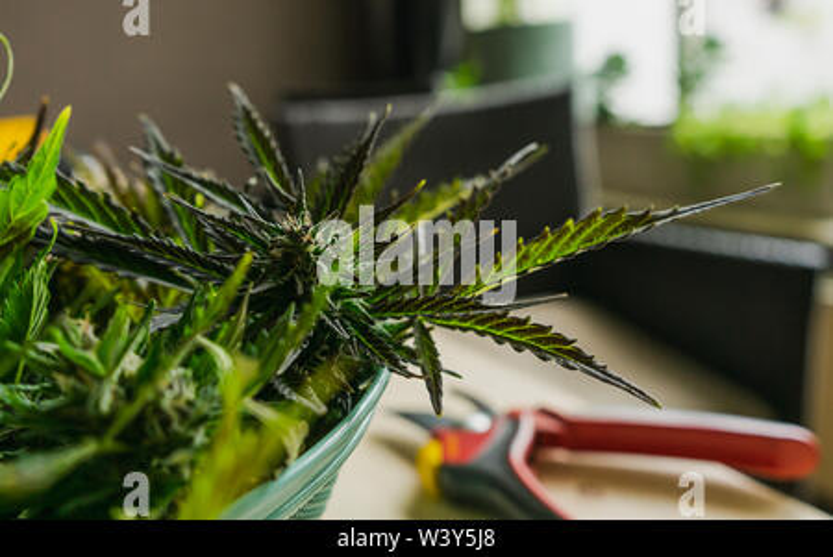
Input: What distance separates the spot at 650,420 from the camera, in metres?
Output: Somewhere near 0.511 m.
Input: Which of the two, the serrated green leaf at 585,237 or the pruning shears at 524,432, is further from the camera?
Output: The pruning shears lies farther out.
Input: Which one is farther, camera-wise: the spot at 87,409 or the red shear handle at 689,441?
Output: The red shear handle at 689,441 is more distant.
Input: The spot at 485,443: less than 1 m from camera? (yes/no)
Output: Yes.
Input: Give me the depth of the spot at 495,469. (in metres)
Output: Looks like 0.475 m.
